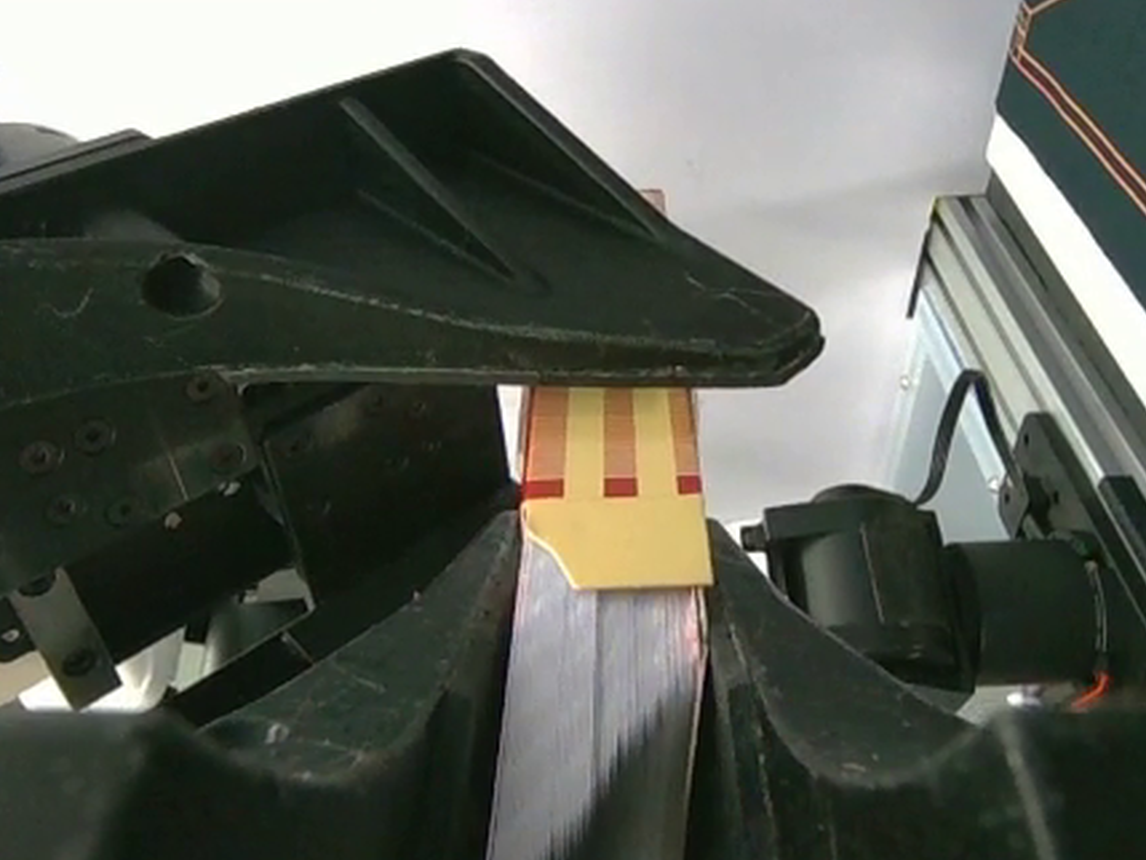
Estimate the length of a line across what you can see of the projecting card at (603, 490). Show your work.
True size ≈ 2.1 cm
Endpoints: (522, 490), (701, 490)
Size in pixels = 701 − 522 = 179 px
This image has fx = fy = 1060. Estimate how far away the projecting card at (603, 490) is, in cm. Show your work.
Distance from the camera = focal length × true size / size in pixels = 1060 × 2.1 / 179 = 12.4 cm
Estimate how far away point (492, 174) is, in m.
0.173
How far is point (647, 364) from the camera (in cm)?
14.3
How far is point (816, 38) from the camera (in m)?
0.589
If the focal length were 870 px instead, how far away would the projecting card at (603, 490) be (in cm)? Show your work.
Distance from the camera = focal length × true size / size in pixels = 870 × 2.1 / 179 = 10.2 cm
